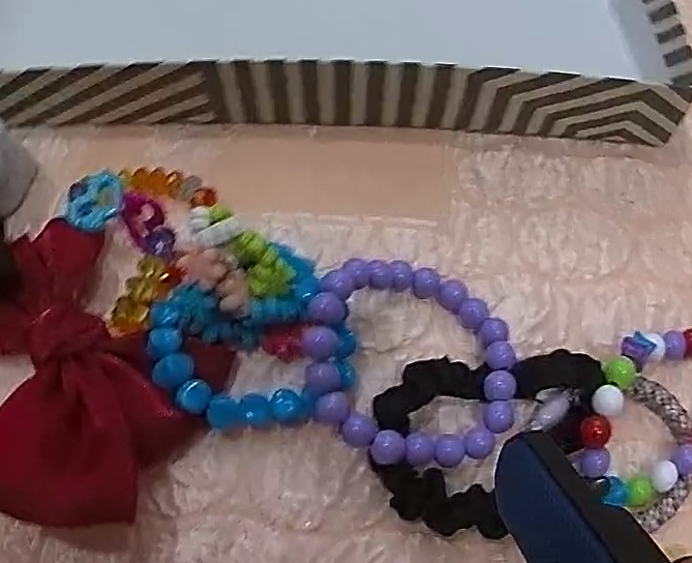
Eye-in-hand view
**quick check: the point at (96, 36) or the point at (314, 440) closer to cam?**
point at (314, 440)

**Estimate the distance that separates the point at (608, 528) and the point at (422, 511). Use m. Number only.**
0.09

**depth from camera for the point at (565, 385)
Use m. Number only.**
0.18

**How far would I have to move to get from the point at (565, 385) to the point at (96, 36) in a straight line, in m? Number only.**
0.23

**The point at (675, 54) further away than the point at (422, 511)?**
Yes.

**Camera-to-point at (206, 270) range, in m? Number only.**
0.17

